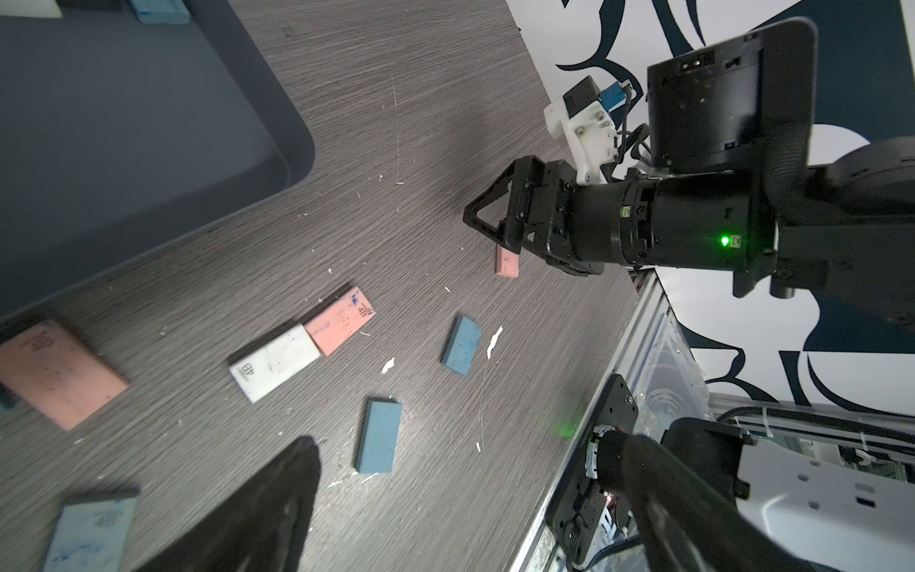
Pushing the white eraser at (259, 372) rightward: does that bring it nearer the image centre? Answer: Yes
If you cut the picture in two and binned the half with the white eraser at (259, 372), which half, left or right, did you bin? Answer: Left
